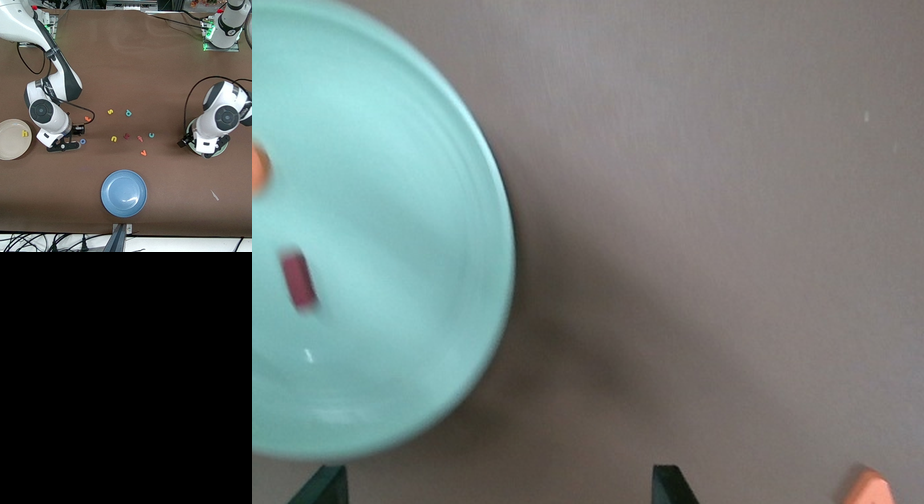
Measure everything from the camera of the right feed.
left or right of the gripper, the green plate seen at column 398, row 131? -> left
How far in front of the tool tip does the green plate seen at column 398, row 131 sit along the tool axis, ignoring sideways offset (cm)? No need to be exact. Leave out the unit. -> 6
